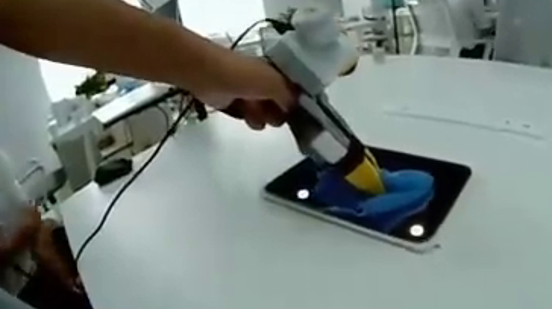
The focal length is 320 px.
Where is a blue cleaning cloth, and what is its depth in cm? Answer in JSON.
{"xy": [410, 190], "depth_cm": 32.7}
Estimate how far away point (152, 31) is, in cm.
22.2
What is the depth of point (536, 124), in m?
0.46
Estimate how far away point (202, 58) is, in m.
0.25
